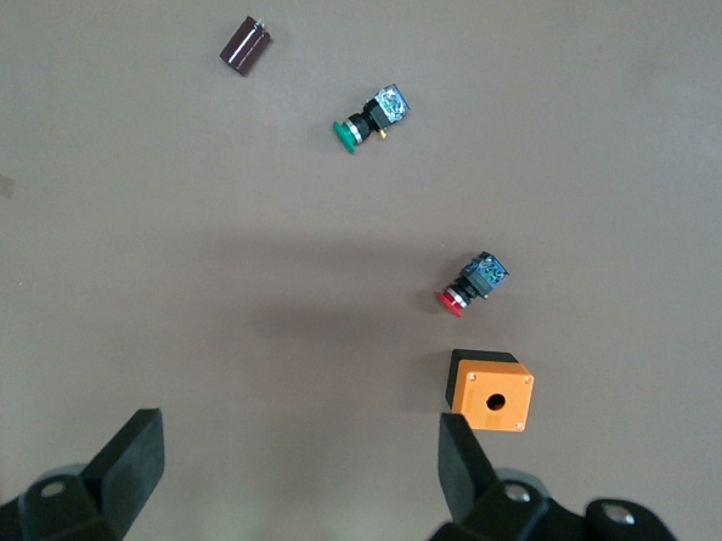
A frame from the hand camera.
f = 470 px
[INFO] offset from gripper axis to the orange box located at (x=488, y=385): right: 184 mm, down: 132 mm
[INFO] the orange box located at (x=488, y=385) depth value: 525 mm
